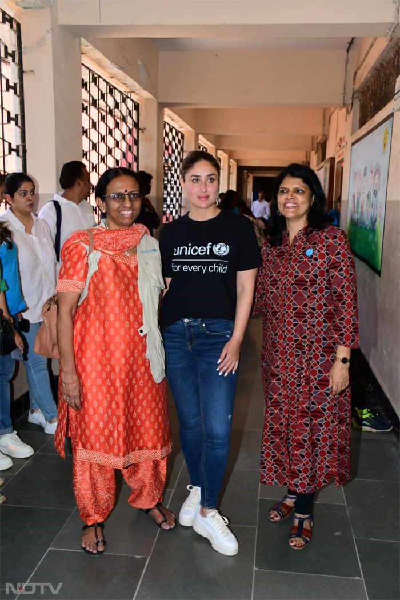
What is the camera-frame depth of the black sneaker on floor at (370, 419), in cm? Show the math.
Opposite edges: (352, 420), (392, 425)
Real size across the line of sight: about 25.6 cm
Size in pixels = sqrt((392 - 352)^2 + (425 - 420)^2) = 40 px
Focal length: about 520 px
Distance from the camera = focal length * real size / size in pixels = 520 * 25.6 / 40 = 332.8 cm
